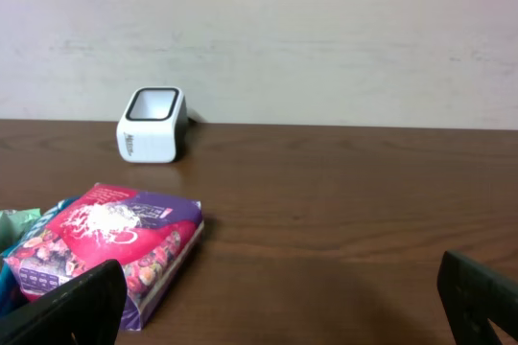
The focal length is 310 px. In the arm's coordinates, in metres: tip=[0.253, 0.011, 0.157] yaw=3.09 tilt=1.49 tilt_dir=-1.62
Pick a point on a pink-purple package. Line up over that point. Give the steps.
Pink-purple package: at (129, 225)
Spot straight below the gripper: below the image
Gap right in the image ≈ -0.128 m
Gap up in the image ≈ 0.145 m
Image right, in the arm's axes = (cos(yaw), sin(yaw)) = (cos(3.09), sin(3.09)) = (-0.999, 0.052)
Image up, in the arm's axes = (-sin(yaw), cos(yaw)) = (-0.052, -0.999)
Move = gap right × image right + gap up × image up = -0.128 × (-0.999, 0.052) + 0.145 × (-0.052, -0.999) = (0.120, -0.152) m
Target = tip + move = (0.253, 0.011) + (0.120, -0.152) = (0.373, -0.141) m
Length of the move = √(0.120² + (-0.152)²) = 0.194 m
Lined up already (within 0.02 m)? 0.194 ≥ 0.02, so no
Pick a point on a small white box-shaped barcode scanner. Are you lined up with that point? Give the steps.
Small white box-shaped barcode scanner: at (151, 128)
Spot straight below the gripper: below the image
Gap right in the image ≈ -0.188 m
Gap up in the image ≈ 0.364 m
Image right, in the arm's axes = (cos(yaw), sin(yaw)) = (cos(3.09), sin(3.09)) = (-0.999, 0.052)
Image up, in the arm's axes = (-sin(yaw), cos(yaw)) = (-0.052, -0.999)
Move = gap right × image right + gap up × image up = -0.188 × (-0.999, 0.052) + 0.364 × (-0.052, -0.999) = (0.169, -0.373) m
Target = tip + move = (0.253, 0.011) + (0.169, -0.373) = (0.422, -0.362) m
Length of the move = √(0.169² + (-0.373)²) = 0.409 m
Lined up (within 0.02 m)? 0.409 ≥ 0.02, so no
